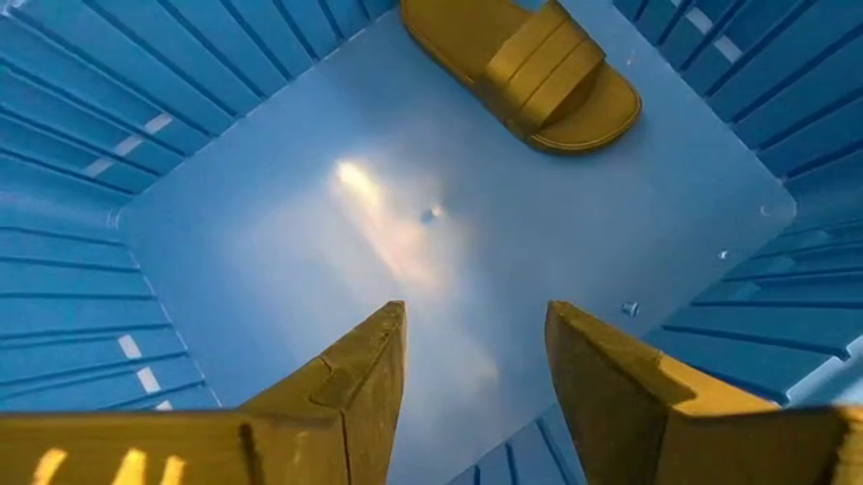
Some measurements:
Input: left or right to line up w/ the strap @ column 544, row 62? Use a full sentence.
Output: Measured against the claw, the strap @ column 544, row 62 lies right.
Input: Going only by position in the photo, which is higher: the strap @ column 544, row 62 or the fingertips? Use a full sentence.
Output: In the photo, the strap @ column 544, row 62 appears higher than the fingertips.
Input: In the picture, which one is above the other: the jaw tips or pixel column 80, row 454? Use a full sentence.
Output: The jaw tips appear above pixel column 80, row 454 in the picture.
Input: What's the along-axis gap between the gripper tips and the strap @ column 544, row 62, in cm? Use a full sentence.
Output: To be level with the strap @ column 544, row 62, the gripper must still advance 26.2 centimetres.
